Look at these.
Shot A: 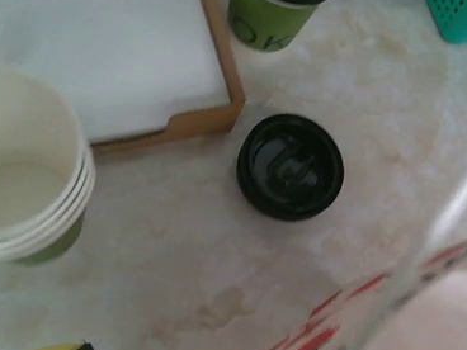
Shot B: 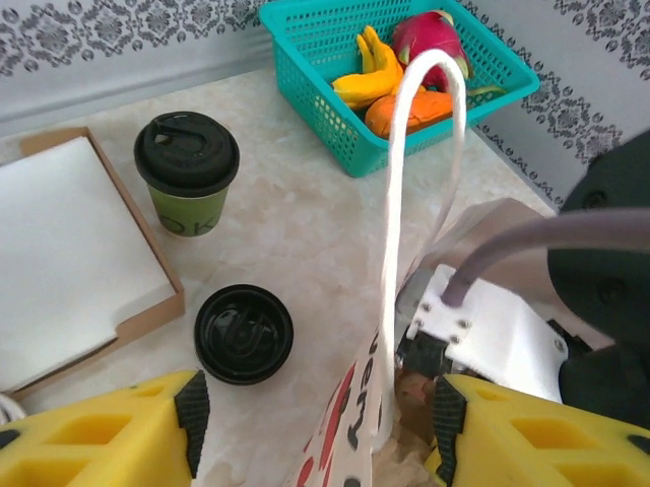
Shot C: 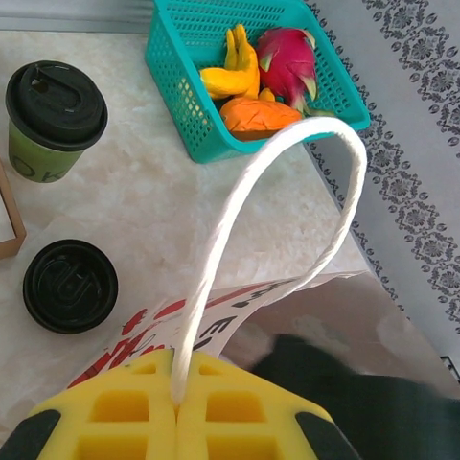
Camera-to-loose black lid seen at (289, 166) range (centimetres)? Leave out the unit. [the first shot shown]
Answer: 43.0
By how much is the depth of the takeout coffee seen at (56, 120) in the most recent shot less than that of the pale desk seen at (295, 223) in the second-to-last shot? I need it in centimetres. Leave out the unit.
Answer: 16.0
